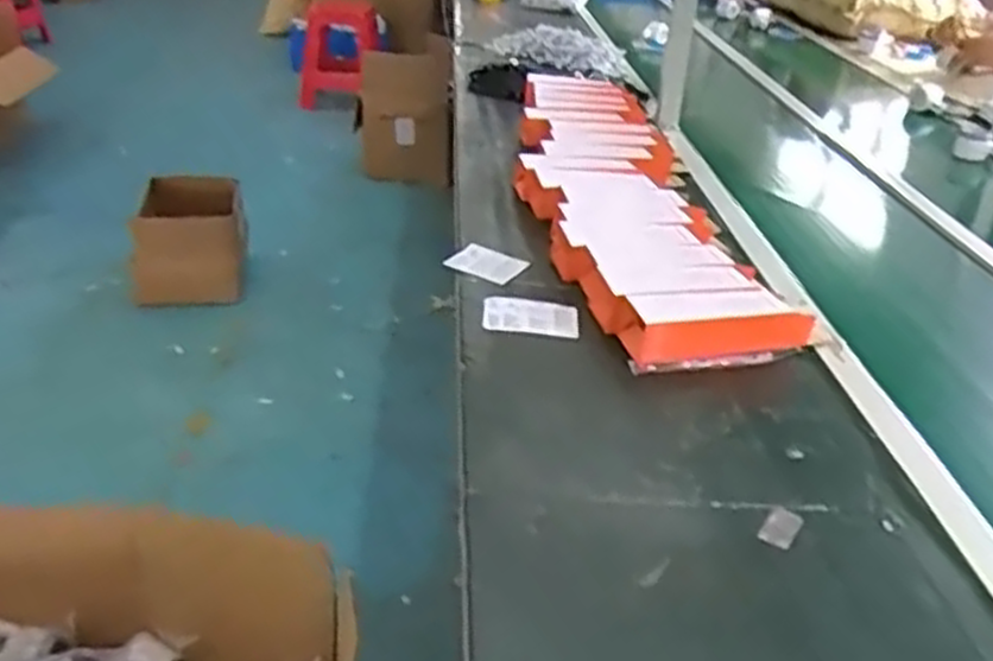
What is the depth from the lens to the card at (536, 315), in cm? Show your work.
Edge pixels: (482, 311), (578, 322)
Physical size across the line of sight ≈ 11.1 cm
Size in pixels = √((578 − 482)² + (322 − 311)²) = 97 px
Focal length ≈ 890 px
Distance from the camera = focal length × physical size ÷ size in pixels = 890 × 11.1 ÷ 97 = 101.8 cm
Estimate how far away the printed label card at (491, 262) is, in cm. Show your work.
Edge pixels: (443, 262), (530, 264)
Physical size across the line of sight ≈ 11.1 cm
Size in pixels = √((530 − 443)² + (264 − 262)²) = 87 px
Distance from the camera = focal length × physical size ÷ size in pixels = 890 × 11.1 ÷ 87 = 113.6 cm
